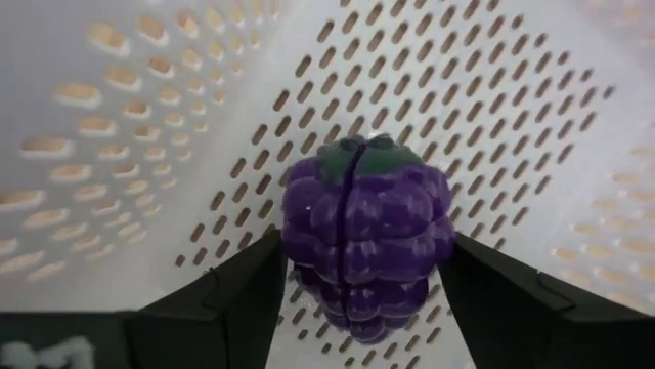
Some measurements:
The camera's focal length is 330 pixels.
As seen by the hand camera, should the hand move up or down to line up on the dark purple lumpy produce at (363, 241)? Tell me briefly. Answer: That's a move up.
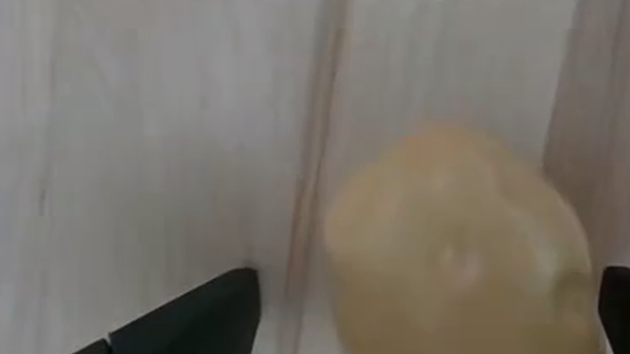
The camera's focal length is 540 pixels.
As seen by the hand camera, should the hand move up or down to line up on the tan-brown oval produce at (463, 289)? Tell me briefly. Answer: That's a move up.
